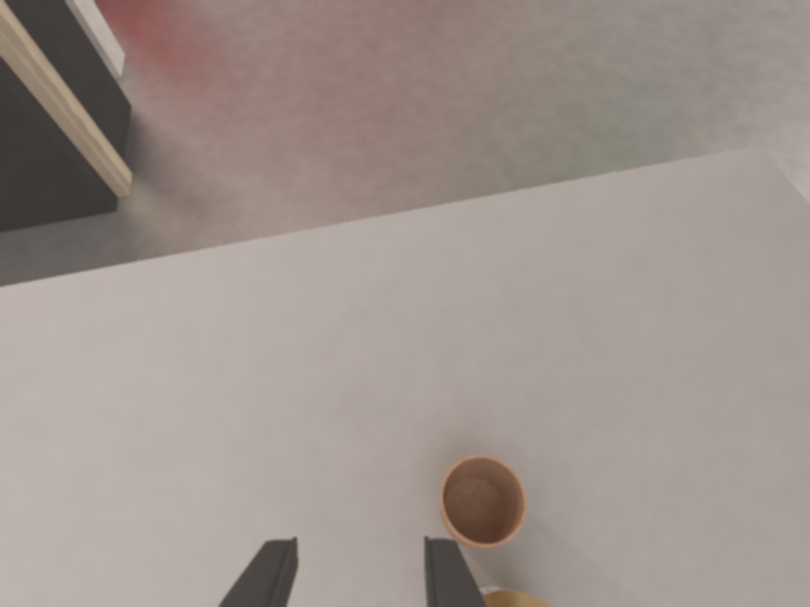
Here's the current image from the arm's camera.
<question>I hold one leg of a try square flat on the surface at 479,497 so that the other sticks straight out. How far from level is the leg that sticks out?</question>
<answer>90°</answer>
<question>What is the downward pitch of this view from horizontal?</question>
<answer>60°</answer>
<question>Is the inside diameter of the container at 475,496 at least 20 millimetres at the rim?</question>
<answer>Yes</answer>
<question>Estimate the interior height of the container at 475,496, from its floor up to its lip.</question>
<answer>52 millimetres</answer>
